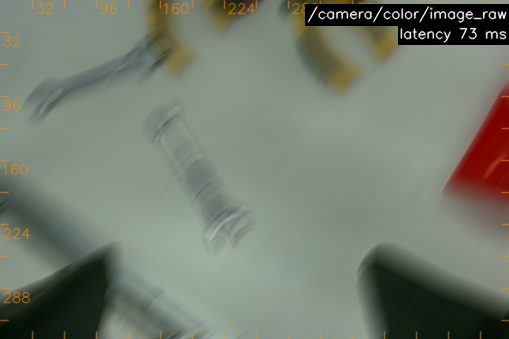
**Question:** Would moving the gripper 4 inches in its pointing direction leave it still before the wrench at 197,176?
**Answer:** yes

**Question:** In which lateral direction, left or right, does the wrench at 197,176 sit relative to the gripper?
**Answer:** left

